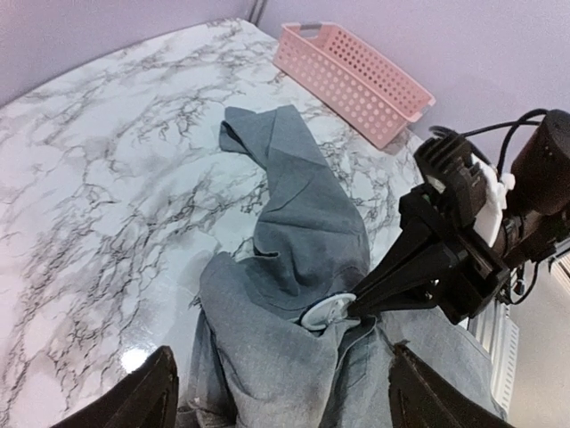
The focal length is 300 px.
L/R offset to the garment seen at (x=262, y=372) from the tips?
Left 1.3 centimetres.
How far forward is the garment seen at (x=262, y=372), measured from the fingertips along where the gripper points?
Approximately 5.2 centimetres.
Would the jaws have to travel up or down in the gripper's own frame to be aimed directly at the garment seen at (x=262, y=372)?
Down.
